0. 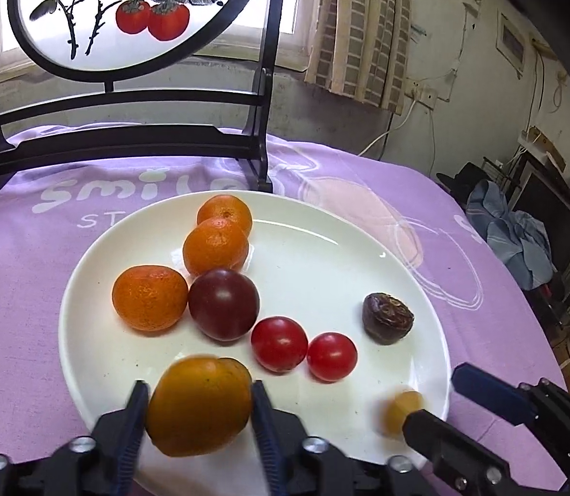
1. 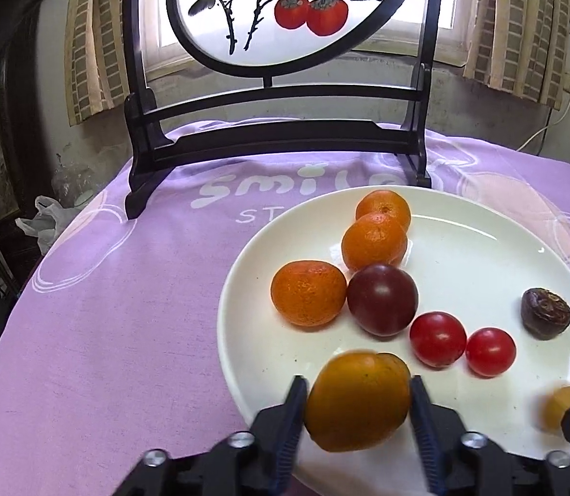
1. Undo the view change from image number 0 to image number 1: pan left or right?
right
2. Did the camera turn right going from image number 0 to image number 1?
no
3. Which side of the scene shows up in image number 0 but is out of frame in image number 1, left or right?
right
